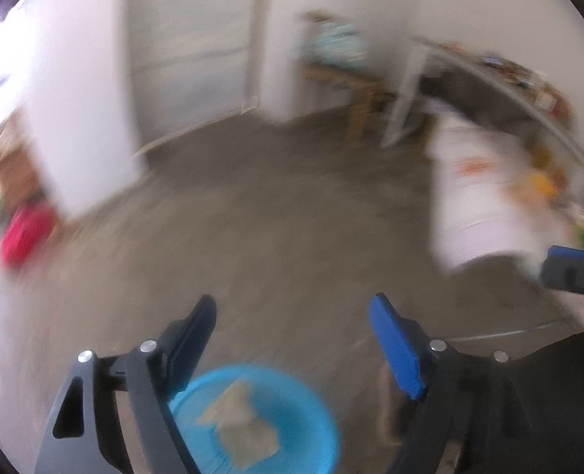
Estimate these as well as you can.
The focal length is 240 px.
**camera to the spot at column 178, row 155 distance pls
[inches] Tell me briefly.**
Estimated at 39.8 inches.

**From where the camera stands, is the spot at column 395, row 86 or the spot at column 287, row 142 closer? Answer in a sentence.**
It looks like the spot at column 287, row 142 is nearer.

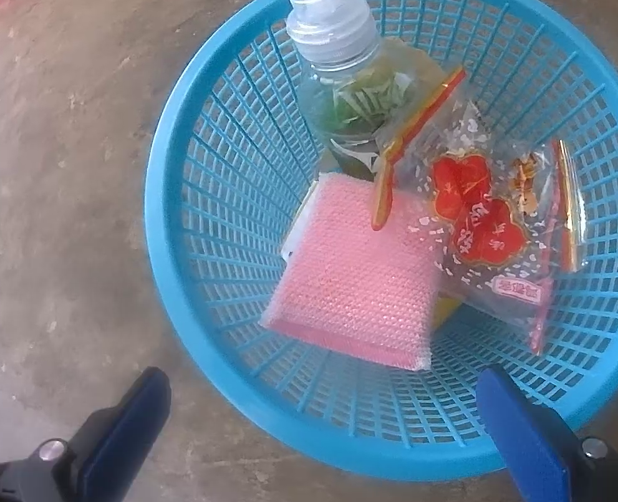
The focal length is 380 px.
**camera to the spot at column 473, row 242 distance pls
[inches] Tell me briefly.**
Estimated at 8.1 inches.

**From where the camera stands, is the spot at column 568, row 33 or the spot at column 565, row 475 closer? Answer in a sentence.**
It looks like the spot at column 565, row 475 is nearer.

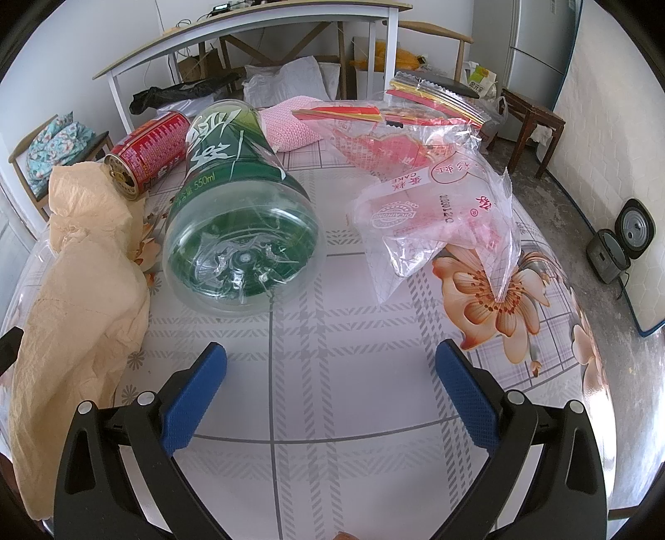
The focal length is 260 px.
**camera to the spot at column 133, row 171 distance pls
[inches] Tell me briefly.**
Estimated at 6.6 inches.

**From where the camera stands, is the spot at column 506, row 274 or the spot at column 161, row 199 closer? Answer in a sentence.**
It looks like the spot at column 506, row 274 is nearer.

